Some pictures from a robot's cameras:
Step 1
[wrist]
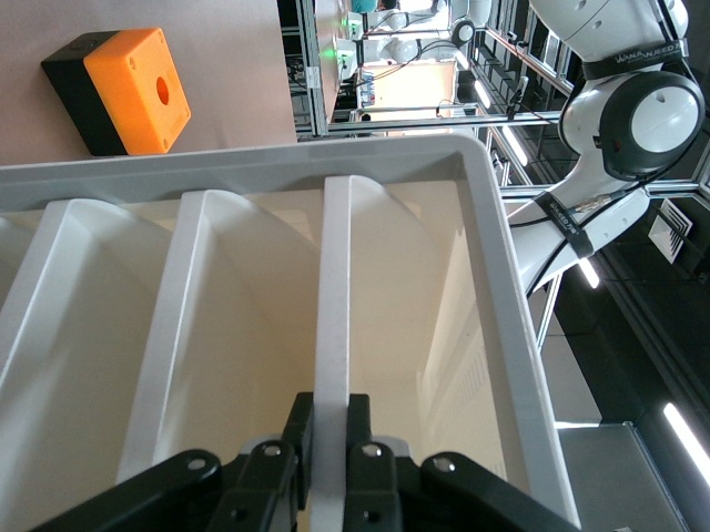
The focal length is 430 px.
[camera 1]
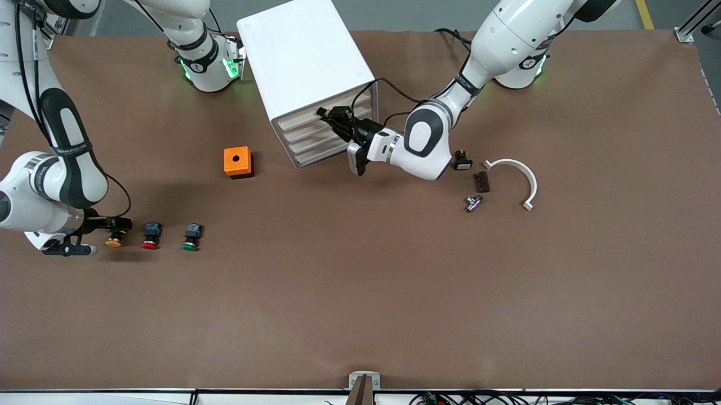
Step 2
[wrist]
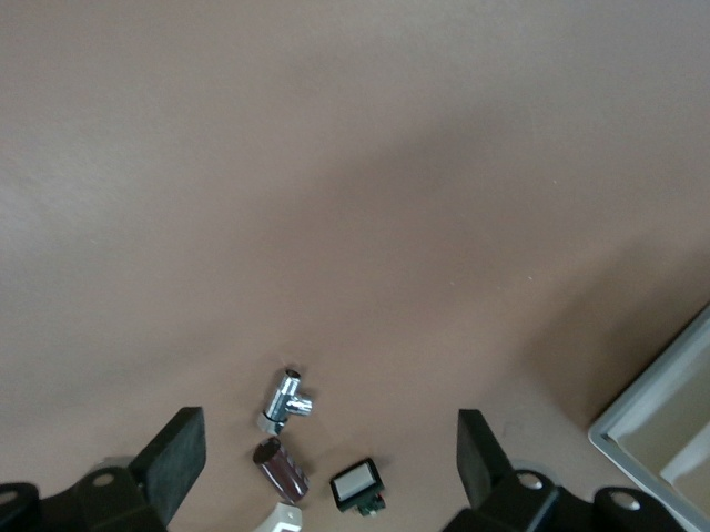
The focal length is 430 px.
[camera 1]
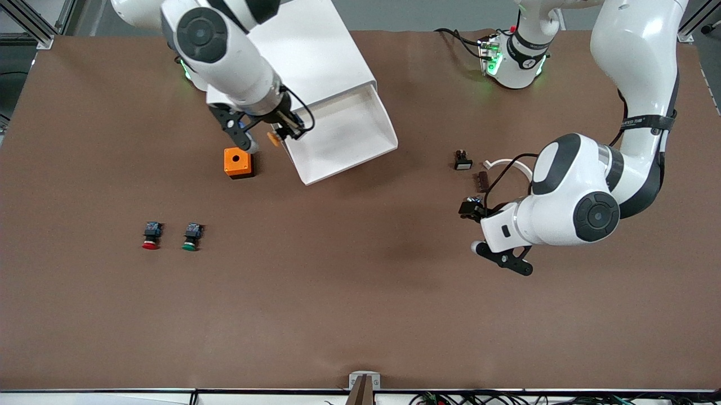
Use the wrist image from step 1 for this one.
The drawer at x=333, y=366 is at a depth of 16.1cm.
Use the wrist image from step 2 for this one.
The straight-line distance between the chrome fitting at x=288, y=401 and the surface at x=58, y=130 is 27.6cm.
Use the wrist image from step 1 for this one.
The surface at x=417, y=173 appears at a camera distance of 20.8cm.
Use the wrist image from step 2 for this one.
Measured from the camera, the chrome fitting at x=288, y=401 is 38.7cm away.
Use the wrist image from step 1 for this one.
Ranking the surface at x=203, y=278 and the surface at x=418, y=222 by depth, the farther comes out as the surface at x=418, y=222.
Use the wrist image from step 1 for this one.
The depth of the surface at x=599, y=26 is 45.3cm.
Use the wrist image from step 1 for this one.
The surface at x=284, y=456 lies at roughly 11.5cm from the camera.
